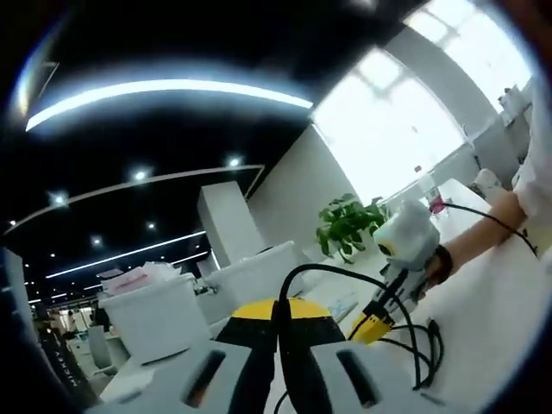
Query: Check if the spot at pixel 410,184 is closer to camera than the spot at pixel 225,167. Yes or no?
Result: Yes.
Query: depth of the spot at pixel 219,90
Answer in a sentence.
Result: Looking through the camera, the spot at pixel 219,90 is about 4.8 ft away.
Query: What's the distance from my viewpoint to the spot at pixel 340,260? Answer in a sentence.
Result: Measured from the camera, the spot at pixel 340,260 is 3.4 ft away.
Query: The spot at pixel 216,69 or the spot at pixel 231,328: which one is nearer the camera? Answer in a sentence.
Result: Comparing how far the spot at pixel 216,69 and the spot at pixel 231,328 are from the camera, the nearer is the spot at pixel 231,328.
Query: How far is the spot at pixel 225,167 from the spot at pixel 216,69? Answer in a sentence.
Result: The distance separating the spot at pixel 225,167 and the spot at pixel 216,69 is roughly 5.9 ft.
Query: What is the direct line distance between the spot at pixel 340,260 and the spot at pixel 231,328? Answer in a sentence.
Result: The spot at pixel 340,260 and the spot at pixel 231,328 sit about 3.5 ft from each other.
Query: Depth of the spot at pixel 254,97 from the viewer? Answer in a sentence.
Result: The spot at pixel 254,97 sits 7.2 ft from the camera.
